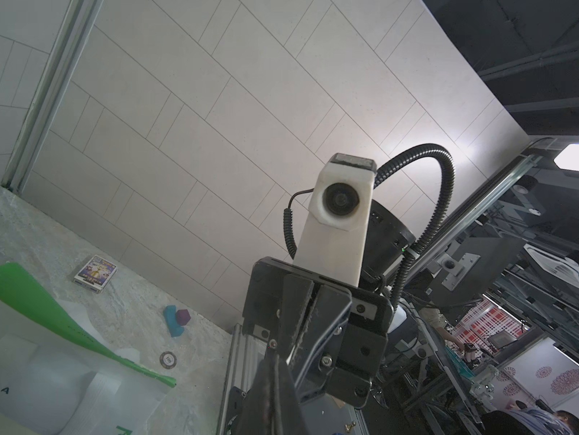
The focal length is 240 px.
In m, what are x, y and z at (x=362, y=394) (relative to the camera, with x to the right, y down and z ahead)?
(0.052, 0.120, 0.174)

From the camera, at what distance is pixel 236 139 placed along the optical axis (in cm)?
62.3

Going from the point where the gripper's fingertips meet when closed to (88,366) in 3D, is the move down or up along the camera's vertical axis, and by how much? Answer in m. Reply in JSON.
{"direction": "down", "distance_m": 0.084}

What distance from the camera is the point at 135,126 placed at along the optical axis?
589 millimetres

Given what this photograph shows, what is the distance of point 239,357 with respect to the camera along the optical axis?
0.66 metres

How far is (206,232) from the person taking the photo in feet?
2.24

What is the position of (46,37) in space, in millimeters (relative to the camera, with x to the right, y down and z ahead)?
(-493, -343, 471)

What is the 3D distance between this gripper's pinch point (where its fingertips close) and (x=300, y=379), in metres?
0.04

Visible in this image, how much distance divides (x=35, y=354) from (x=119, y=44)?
61.0 cm

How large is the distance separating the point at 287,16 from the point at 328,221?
0.57m

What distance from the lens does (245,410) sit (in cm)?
6.4

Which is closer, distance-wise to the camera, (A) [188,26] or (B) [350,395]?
(B) [350,395]

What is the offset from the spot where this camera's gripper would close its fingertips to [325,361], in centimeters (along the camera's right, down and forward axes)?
(3.1, 3.9, 7.3)

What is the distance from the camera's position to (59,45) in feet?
1.64

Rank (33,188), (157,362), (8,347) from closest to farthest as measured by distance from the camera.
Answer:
(8,347), (157,362), (33,188)

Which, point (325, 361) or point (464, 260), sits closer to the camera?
point (325, 361)

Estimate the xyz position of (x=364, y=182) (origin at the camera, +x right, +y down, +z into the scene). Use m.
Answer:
(0.050, -0.021, 0.168)

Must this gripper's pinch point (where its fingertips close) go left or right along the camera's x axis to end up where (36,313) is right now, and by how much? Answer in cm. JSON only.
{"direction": "left", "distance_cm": 22.3}

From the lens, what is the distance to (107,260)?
607 mm

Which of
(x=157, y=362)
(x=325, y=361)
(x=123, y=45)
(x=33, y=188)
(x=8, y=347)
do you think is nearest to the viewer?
(x=325, y=361)

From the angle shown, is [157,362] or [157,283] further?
[157,283]

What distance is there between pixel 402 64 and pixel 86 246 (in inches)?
35.46

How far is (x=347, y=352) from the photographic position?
180 millimetres

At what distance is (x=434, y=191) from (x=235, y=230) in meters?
0.57

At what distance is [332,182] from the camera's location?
0.17 m

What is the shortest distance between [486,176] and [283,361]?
0.85 metres

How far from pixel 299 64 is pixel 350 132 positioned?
0.647 feet
